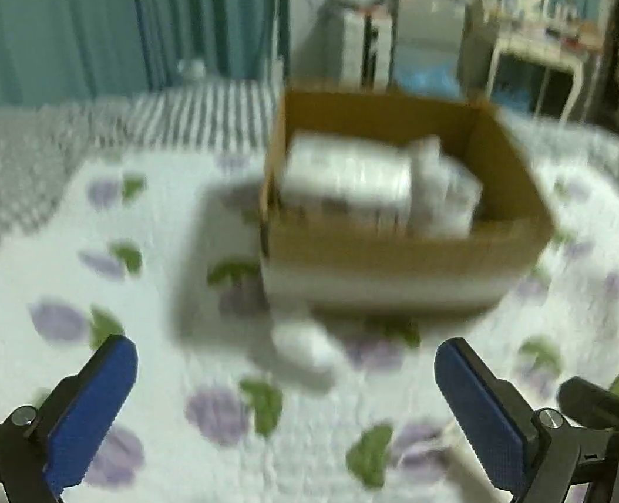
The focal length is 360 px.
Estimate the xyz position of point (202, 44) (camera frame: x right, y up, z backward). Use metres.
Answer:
(-0.639, 1.265, -1.890)

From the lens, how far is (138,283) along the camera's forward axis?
1.005 feet

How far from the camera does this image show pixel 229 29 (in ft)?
6.01

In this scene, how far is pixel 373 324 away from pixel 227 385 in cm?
12.7

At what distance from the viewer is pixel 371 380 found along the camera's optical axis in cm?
25.5

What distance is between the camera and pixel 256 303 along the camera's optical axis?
1.014ft

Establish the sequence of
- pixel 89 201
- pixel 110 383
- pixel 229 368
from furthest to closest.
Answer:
pixel 89 201 → pixel 229 368 → pixel 110 383

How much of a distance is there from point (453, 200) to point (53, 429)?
312 mm

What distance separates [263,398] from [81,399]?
0.19 m

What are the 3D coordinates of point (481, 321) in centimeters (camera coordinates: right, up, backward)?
(15.6, -6.4, -29.8)

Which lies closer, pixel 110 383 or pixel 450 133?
pixel 110 383

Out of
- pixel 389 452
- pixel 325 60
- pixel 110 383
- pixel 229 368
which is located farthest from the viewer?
pixel 325 60

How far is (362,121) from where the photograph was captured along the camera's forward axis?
35.3 cm

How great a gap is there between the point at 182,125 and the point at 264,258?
354 millimetres

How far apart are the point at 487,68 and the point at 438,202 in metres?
1.99

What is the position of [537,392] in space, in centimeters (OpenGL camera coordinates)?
(19.2, -11.8, -24.3)

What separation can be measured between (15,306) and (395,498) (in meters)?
0.29

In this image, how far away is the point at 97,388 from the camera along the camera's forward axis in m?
0.08

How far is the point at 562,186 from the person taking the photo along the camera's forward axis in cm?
44.0

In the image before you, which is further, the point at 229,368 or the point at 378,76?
the point at 378,76

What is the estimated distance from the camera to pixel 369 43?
1.59 metres

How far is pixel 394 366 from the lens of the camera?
0.26 meters

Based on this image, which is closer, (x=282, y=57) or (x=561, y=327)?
(x=561, y=327)
